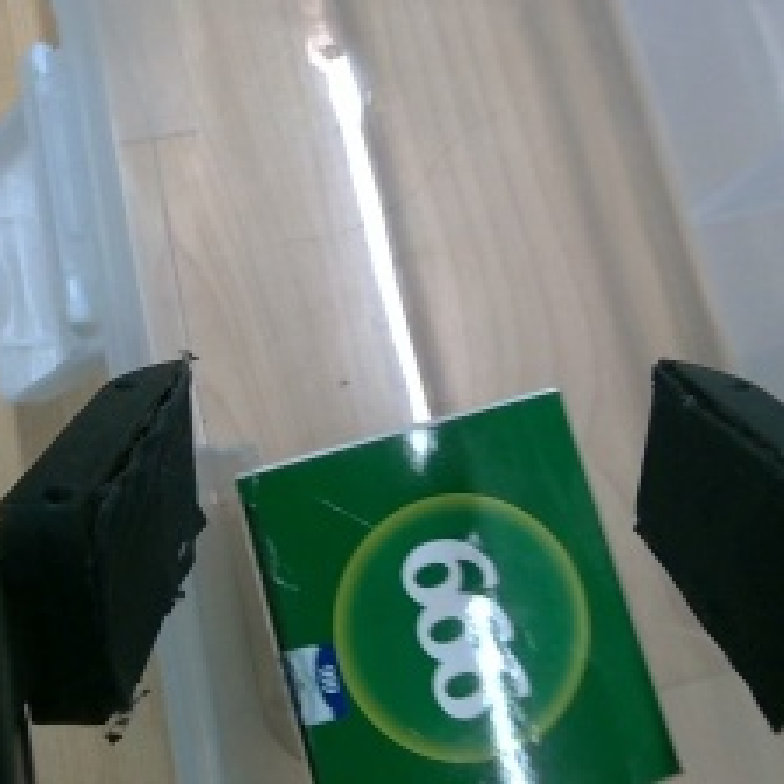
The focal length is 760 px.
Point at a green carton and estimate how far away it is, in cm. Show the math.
Location: (467, 677)
Endpoints: (289, 669), (617, 581)
Size in the image = sqrt((617 - 289)^2 + (669 - 581)^2) = 340 px
Real size: about 7.3 cm
Distance from the camera = focal length * real size / size in the image = 760 * 7.3 / 340 = 16.3 cm
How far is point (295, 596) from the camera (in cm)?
15.8
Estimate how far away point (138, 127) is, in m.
0.26
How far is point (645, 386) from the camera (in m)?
0.26
